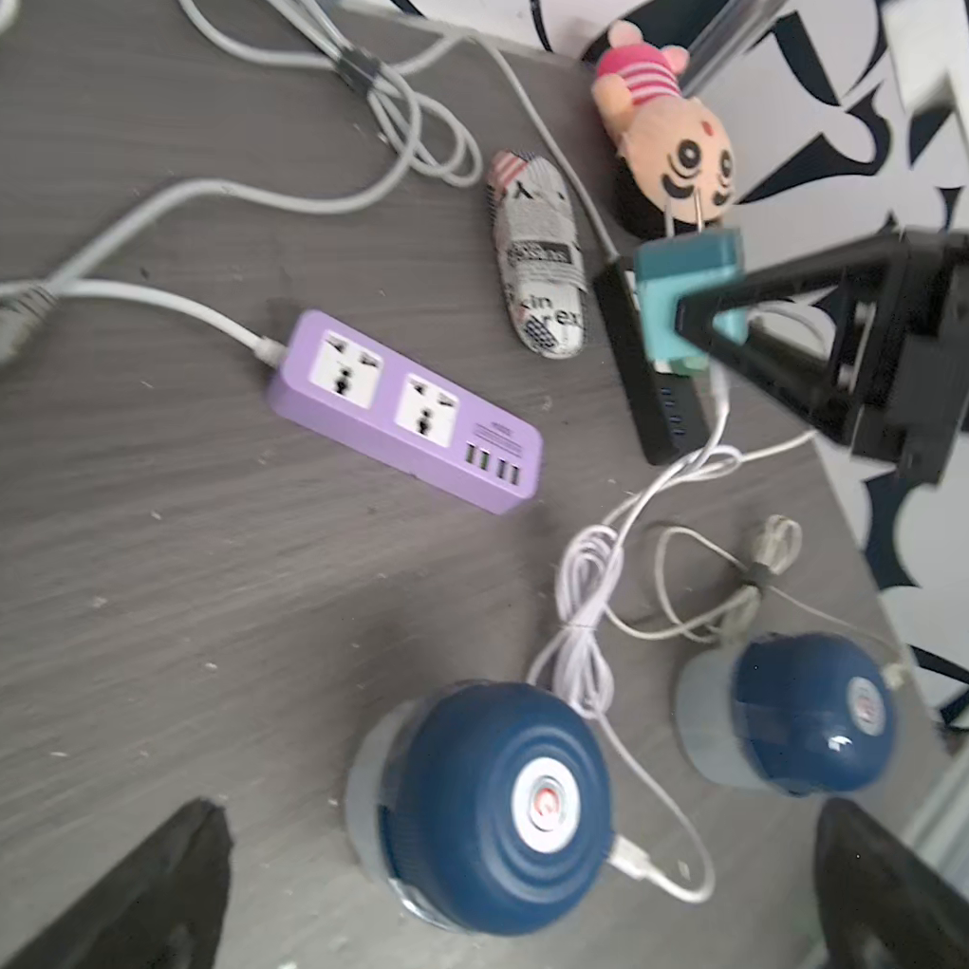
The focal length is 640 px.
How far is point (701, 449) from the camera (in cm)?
50.0
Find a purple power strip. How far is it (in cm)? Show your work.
Location: (346, 388)
Edges: (284, 356), (538, 474)
Apparent size = √((538 - 284)² + (474 - 356)²) = 280 px
Physical size ≈ 15.9 cm
Depth = focal length × physical size / apparent size = 640 × 15.9 / 280 = 36.3 cm
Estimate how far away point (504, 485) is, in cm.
38.1
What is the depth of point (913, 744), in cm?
57.8
